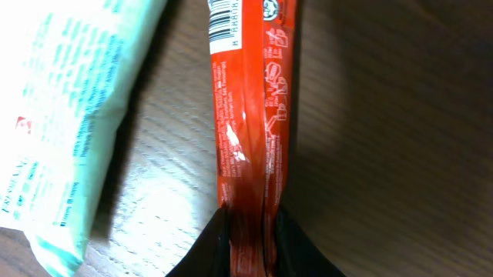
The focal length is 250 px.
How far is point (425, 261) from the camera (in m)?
0.10
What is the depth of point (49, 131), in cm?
7.7
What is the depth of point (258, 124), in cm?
8.3
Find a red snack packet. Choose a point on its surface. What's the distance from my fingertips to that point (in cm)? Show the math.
Where the fingertips would meet: pixel (243, 229), depth ≈ 9.5 cm
Red snack packet: pixel (252, 23), depth ≈ 7.9 cm
Forward = object depth - fingertip depth = 7.9 - 9.5 = -1.6 cm
Right of the fingertips ≈ 0.3 cm
Down from the fingertips ≈ -7.1 cm
Total distance = sqrt(forward^2 + right^2 + down^2) = sqrt((-1.6)^2 + 0.3^2 + (-7.1)^2) = 7.3 cm
